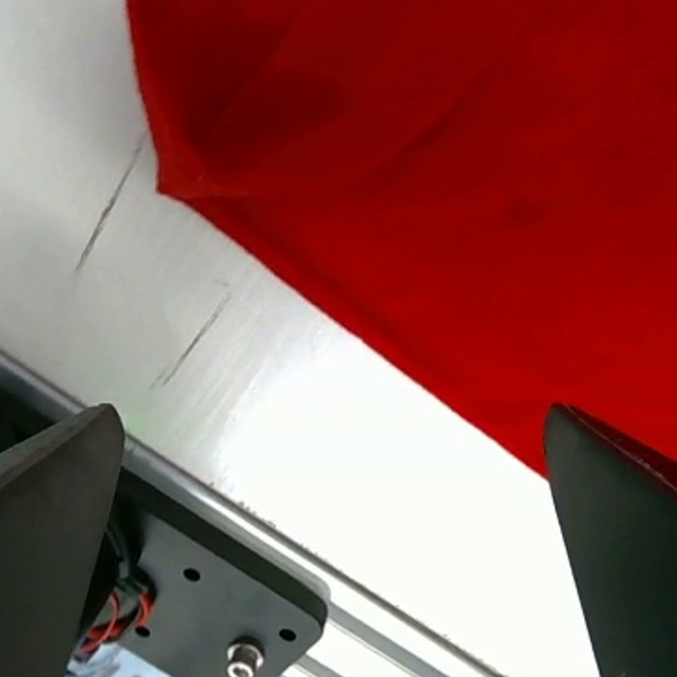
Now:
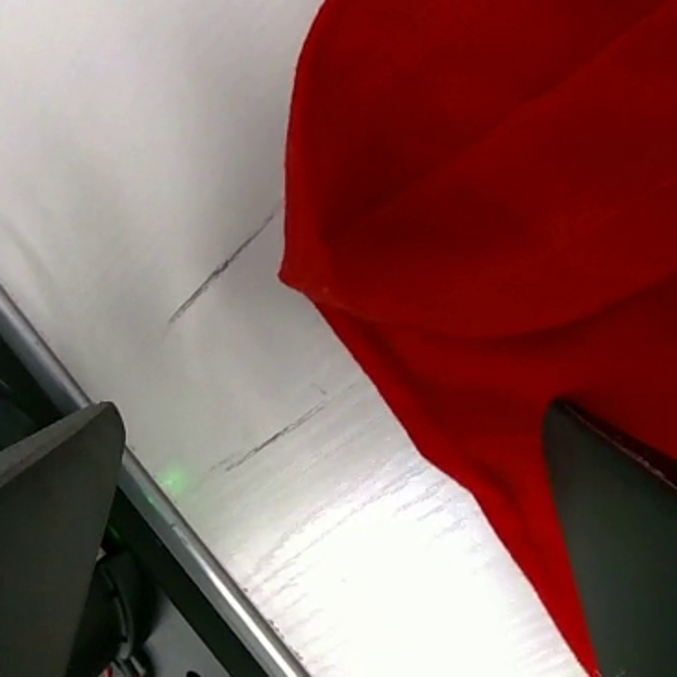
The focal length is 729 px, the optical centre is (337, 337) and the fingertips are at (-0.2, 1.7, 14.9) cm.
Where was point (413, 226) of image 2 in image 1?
[256, 116]
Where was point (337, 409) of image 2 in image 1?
[240, 295]
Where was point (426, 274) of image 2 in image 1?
[276, 151]
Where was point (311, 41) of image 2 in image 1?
out of view
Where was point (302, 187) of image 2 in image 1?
[159, 105]
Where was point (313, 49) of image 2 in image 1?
out of view
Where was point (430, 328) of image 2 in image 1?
[290, 188]
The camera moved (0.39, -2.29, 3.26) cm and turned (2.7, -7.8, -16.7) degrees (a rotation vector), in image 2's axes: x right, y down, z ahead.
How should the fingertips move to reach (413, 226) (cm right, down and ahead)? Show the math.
Match in image 1: (256, 116)
Lens distortion: small
With the camera's turn undone = (256, 116) rotated by (-2.7, 7.8, 16.7) degrees = (416, 153)
Disparity in y = 153 - 226 = -73 px
Pixels from centre = 153 - 337 = -184 px
Depth = (focal length × move down - pixels from centre × move ahead) / disparity = (729 × (-2.29) - (-184) × 3.26) / (-73) = (-1669.41 - (-599.84)) / (-73) = -1069.57 / (-73) = 14.7 cm
Right of the camera = (x - centre x) × depth / focal length = (413 - 337) × 14.7 / 729 = 1.5 cm
Down from the camera = (y - centre y) × depth / focal length = (226 - 337) × 14.7 / 729 = -2.2 cm
Offset = (right, down, depth) - fingertips = (1.5, -2.2, 14.7) - (-0.2, 1.7, 14.9) = (1.7, -3.9, -0.2) cm
Between the fingers? no
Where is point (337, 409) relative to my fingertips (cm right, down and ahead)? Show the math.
Match in image 1: (240, 295)
Lens distortion: small
With the camera's turn undone = (240, 295) rotated by (-2.7, 7.8, 16.7) degrees = (350, 318)
Disparity in y = 318 - 409 = -91 px
Pixels from centre = 318 - 337 = -19 px
Depth = (focal length × move down - pixels from centre × move ahead) / disparity = (729 × (-2.29) - (-19) × 3.26) / (-91) = (-1669.41 - (-61.94)) / (-91) = -1607.47 / (-91) = 17.7 cm
Right of the camera = (x - centre x) × depth / focal length = (337 - 337) × 17.7 / 729 = 0.0 cm
Down from the camera = (y - centre y) × depth / focal length = (409 - 337) × 17.7 / 729 = 1.7 cm
Offset = (right, down, depth) - fingertips = (0.0, 1.7, 17.7) - (-0.2, 1.7, 14.9) = (0.2, 0.0, 2.8) cm
Between the fingers? no
